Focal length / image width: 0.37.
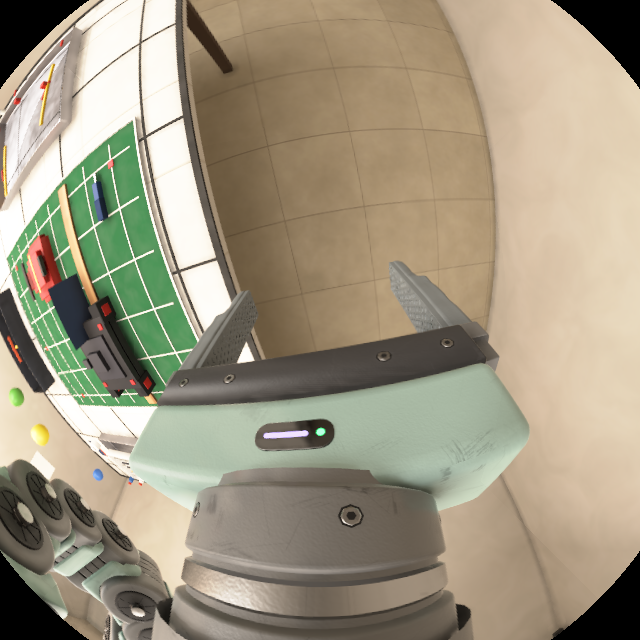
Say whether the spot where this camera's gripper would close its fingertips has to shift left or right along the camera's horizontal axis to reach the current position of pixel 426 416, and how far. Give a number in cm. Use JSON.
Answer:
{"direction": "right", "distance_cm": 2.3}

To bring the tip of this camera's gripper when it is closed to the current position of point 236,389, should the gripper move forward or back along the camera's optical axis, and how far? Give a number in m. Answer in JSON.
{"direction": "back", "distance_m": 0.115}

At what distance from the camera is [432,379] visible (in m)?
0.055

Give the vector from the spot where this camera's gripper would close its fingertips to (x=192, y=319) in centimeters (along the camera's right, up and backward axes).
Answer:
(-27.8, -2.3, -28.4)

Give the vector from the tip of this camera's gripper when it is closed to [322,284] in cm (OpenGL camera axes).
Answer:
(1.3, 16.5, -107.6)

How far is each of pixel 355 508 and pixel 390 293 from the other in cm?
134.3

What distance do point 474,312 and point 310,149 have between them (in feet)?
4.625

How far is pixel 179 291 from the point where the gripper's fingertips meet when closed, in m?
0.390

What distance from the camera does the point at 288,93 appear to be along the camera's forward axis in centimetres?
77.5

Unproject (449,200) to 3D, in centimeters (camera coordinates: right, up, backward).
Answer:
(70.7, 65.2, -105.2)

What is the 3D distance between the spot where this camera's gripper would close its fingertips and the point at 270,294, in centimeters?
112.7

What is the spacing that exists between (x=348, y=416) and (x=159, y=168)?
515mm

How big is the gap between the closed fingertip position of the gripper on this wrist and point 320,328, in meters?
1.203

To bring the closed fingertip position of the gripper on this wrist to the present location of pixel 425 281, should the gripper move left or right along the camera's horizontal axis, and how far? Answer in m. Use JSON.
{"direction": "right", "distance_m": 0.062}

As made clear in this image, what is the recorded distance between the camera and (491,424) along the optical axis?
0.127 feet

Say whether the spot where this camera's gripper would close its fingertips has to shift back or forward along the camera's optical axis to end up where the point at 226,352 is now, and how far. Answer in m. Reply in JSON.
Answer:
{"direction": "back", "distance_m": 0.054}

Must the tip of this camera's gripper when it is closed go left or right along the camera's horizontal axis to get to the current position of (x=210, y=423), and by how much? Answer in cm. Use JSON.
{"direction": "left", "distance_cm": 3.1}

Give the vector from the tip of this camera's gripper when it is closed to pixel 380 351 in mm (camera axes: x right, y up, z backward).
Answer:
(18, -34, 114)

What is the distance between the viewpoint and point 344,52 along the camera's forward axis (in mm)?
649

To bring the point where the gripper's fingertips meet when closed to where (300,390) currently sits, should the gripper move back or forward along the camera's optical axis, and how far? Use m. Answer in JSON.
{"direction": "back", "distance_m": 0.120}
